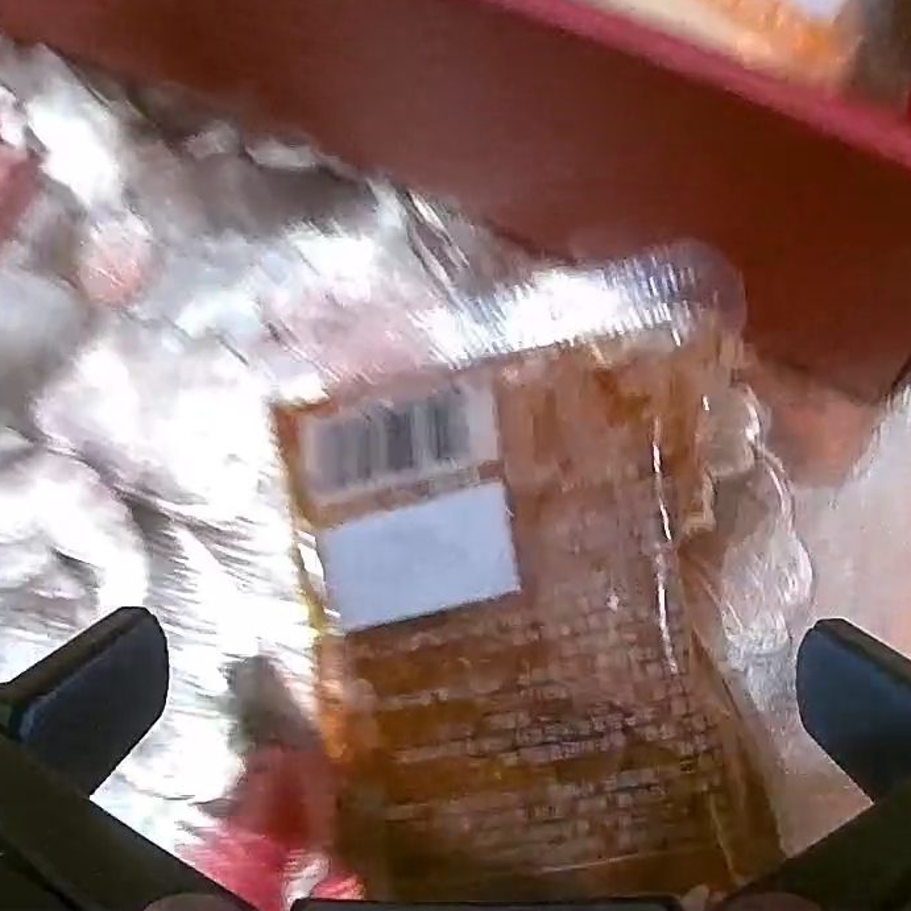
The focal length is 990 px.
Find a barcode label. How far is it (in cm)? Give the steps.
Position in the image: (376, 444)
Opposite edges: (390, 400), (409, 483)
Apparent size = √((409 - 390)² + (483 - 400)²) = 85 px
Real size ≈ 1.5 cm
Distance from the camera = focal length · real size / apparent size = 990 · 1.5 / 85 = 17.5 cm
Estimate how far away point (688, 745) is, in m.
0.136
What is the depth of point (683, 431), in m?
0.150
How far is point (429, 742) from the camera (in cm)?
14.5
